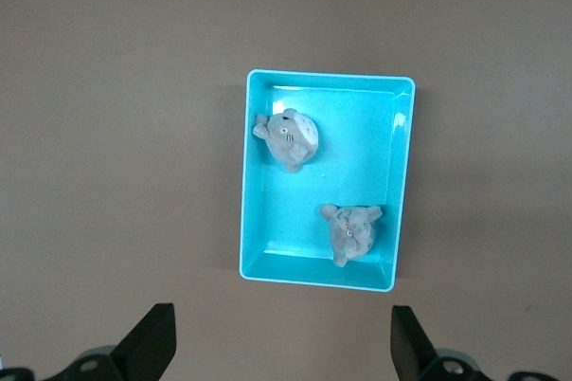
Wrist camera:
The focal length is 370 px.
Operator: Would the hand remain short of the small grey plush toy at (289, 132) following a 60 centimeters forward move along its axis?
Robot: no
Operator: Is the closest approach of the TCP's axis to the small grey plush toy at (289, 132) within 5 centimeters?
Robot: no
